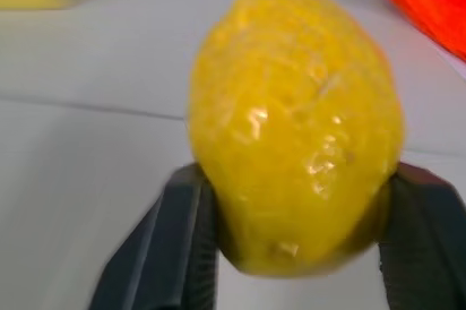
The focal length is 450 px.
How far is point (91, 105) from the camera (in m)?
0.233
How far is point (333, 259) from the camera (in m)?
0.080
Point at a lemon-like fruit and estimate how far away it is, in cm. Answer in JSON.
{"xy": [296, 122], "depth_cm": 7.4}
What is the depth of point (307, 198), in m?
0.074
